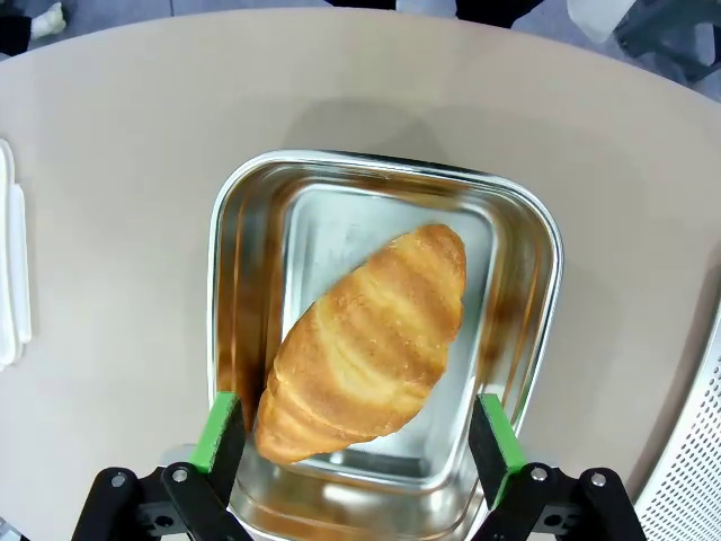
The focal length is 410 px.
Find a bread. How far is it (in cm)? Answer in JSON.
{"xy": [366, 342], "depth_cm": 15.7}
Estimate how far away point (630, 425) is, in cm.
19.6
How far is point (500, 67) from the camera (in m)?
0.162
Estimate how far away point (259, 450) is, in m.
0.196
